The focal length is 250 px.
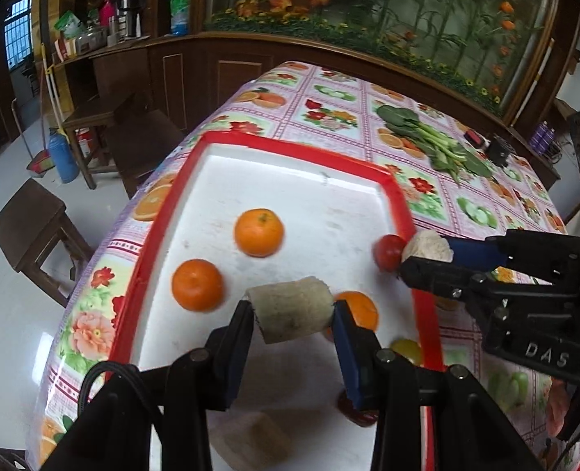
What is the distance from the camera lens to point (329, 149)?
304 mm

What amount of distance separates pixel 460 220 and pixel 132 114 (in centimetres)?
139.9

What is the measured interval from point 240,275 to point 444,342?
7.10 inches

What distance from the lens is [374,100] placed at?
45.3 centimetres

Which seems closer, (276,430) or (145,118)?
(276,430)

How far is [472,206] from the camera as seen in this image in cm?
29.9

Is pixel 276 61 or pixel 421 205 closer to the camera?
pixel 421 205

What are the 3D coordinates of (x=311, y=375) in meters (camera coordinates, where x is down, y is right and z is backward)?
(0.089, 0.013, -0.142)

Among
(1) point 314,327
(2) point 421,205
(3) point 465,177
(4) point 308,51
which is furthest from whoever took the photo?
(4) point 308,51

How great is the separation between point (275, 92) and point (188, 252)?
0.335 meters

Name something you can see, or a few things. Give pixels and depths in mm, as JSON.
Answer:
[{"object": "flowered tablecloth", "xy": [335, 112], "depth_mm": 382}, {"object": "tray", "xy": [397, 194], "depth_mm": 237}, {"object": "tomato", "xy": [389, 251], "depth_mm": 190}, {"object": "tan log", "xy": [294, 309], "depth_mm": 106}, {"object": "yellow fruit", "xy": [407, 349], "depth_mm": 147}]

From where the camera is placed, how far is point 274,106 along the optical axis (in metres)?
0.347

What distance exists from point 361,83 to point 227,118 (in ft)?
1.240

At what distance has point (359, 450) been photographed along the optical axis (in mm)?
114

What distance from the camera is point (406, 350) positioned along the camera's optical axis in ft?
0.480

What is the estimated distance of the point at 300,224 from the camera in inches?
8.47

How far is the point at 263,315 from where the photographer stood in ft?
0.338

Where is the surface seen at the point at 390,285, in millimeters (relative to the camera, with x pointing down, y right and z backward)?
(42, 84, -196)
